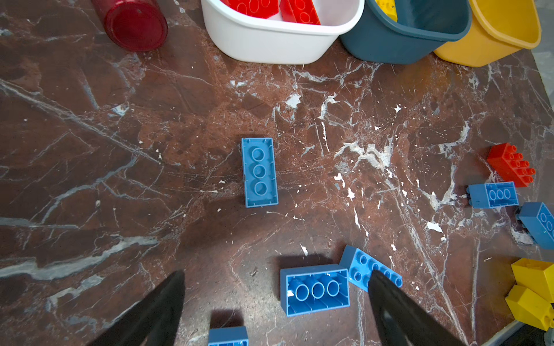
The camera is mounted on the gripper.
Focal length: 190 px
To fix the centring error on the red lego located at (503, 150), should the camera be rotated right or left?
Right
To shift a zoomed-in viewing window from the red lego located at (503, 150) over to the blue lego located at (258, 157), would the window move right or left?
Left
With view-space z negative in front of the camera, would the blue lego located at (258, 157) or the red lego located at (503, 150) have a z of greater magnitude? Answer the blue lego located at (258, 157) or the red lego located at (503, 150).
The red lego
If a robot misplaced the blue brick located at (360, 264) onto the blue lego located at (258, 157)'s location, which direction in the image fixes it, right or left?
Right
